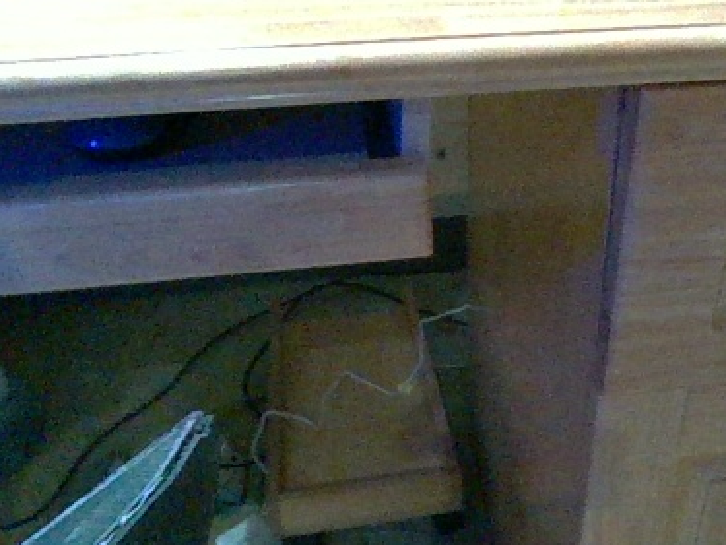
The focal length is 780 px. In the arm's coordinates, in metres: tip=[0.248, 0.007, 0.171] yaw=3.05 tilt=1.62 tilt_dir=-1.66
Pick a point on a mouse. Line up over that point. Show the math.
Mouse: at (117, 140)
Going straight down, the gripper lands at: (524, 518)
Gap right in the image ≈ -0.166 m
Gap up in the image ≈ 0.252 m
Image right, in the arm's axes = (cos(yaw), sin(yaw)) = (cos(3.05), sin(3.05)) = (-0.996, 0.091)
Image up, in the arm's axes = (-sin(yaw), cos(yaw)) = (-0.091, -0.996)
Move = gap right × image right + gap up × image up = -0.166 × (-0.996, 0.091) + 0.252 × (-0.091, -0.996) = (0.142, -0.266) m
New position = tip + move = (0.248, 0.007) + (0.142, -0.266) = (0.390, -0.259) m
Length of the move = √(0.142² + (-0.266)²) = 0.302 m
Lined up to begin with (within 0.02 m)? 0.302 ≥ 0.02, so no
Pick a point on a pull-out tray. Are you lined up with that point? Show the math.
Pull-out tray: at (136, 231)
Going straight down, the gripper lands at: (524, 518)
Gap right in the image ≈ -0.157 m
Gap up in the image ≈ 0.233 m
Image right, in the arm's axes = (cos(yaw), sin(yaw)) = (cos(3.05), sin(3.05)) = (-0.996, 0.091)
Image up, in the arm's axes = (-sin(yaw), cos(yaw)) = (-0.091, -0.996)
Move = gap right × image right + gap up × image up = -0.157 × (-0.996, 0.091) + 0.233 × (-0.091, -0.996) = (0.135, -0.246) m
New position = tip + move = (0.248, 0.007) + (0.135, -0.246) = (0.383, -0.239) m
Length of the move = √(0.135² + (-0.246)²) = 0.281 m
Lined up (within 0.02 m)? 0.281 ≥ 0.02, so no
